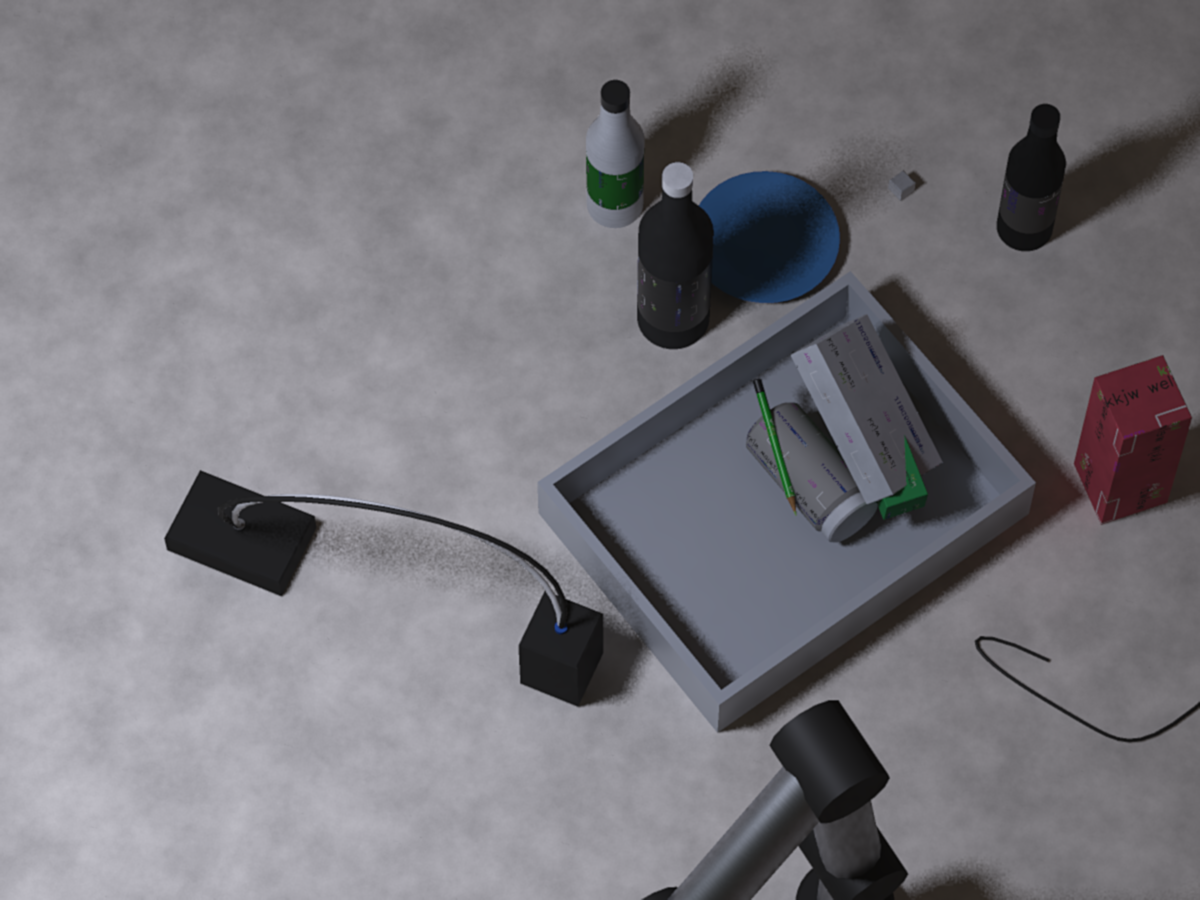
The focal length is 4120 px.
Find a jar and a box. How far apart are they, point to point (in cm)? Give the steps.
Jar: pixel (812, 472), depth ≈ 414.3 cm
Box: pixel (865, 407), depth ≈ 411.2 cm
Gap in the image plane ≈ 8.3 cm
Depth gap = 414.3 − 411.2 = 3.1 cm
Total distance = √(gap in the image plane² + depth gap²) = √(8.3² + 3.1²) = 8.9 cm
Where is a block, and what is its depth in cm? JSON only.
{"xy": [901, 185], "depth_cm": 434.3}
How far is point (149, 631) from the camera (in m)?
4.15
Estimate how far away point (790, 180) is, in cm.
434.7
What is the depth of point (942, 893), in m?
4.03
